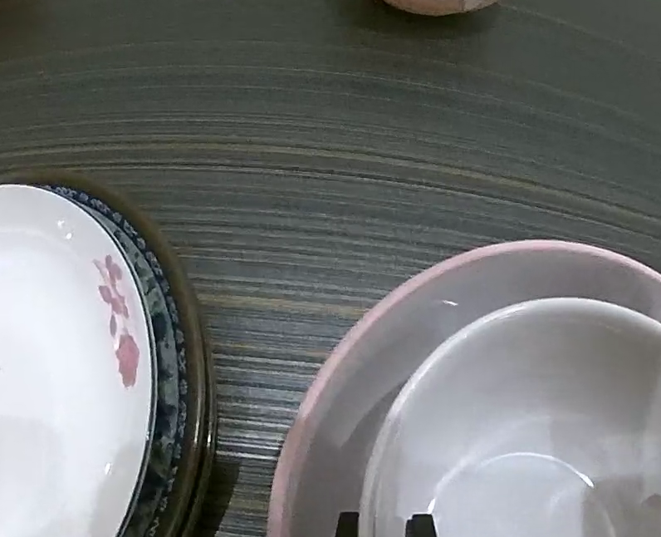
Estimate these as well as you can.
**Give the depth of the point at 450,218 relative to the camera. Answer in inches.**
around 8.2 in

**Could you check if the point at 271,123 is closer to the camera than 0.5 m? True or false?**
true

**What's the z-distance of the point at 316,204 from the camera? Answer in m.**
around 0.209 m

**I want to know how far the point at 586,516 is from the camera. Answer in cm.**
around 12.4 cm

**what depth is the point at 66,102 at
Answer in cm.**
around 24.0 cm

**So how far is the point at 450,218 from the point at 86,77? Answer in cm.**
around 20.8 cm

